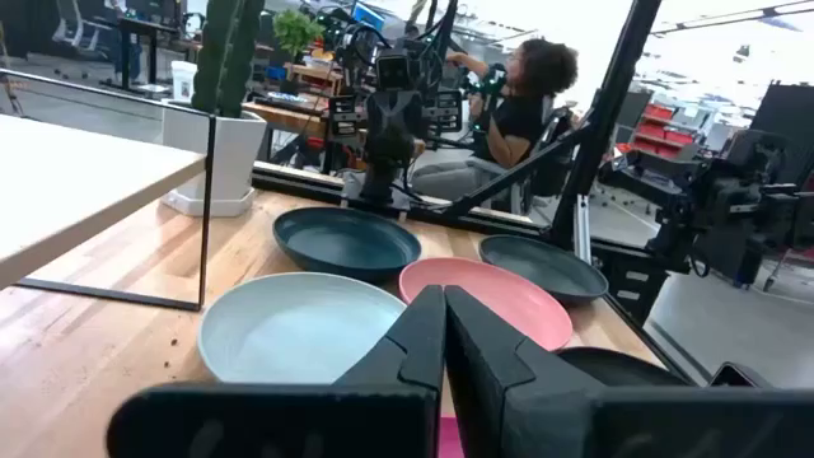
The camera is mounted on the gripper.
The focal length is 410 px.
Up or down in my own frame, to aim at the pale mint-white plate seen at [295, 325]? down
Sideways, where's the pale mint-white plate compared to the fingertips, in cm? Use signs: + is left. 12.4
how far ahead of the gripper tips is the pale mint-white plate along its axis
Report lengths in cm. 25.4
